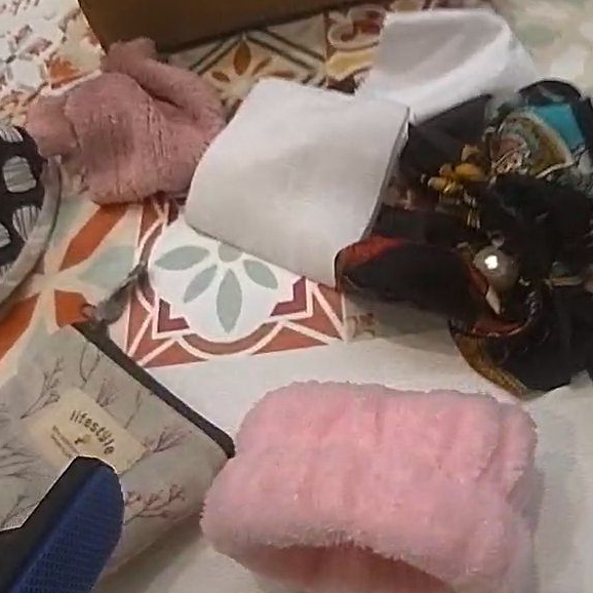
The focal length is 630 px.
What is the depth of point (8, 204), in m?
0.257
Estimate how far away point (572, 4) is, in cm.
30.0
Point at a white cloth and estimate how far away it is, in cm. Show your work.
Location: (291, 181)
Opposite edges: (259, 257), (327, 90)
Apparent size = √((327 − 259)² + (257 − 90)²) = 180 px
Physical size ≈ 7.3 cm
Depth = focal length × physical size ÷ apparent size = 630 × 7.3 ÷ 180 = 25.6 cm
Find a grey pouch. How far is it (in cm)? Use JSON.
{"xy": [75, 398], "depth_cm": 21.5}
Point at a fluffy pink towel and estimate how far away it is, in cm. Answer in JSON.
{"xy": [354, 496], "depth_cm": 14.1}
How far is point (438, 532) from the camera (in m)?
0.135
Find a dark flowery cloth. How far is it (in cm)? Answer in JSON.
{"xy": [570, 236], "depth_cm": 18.6}
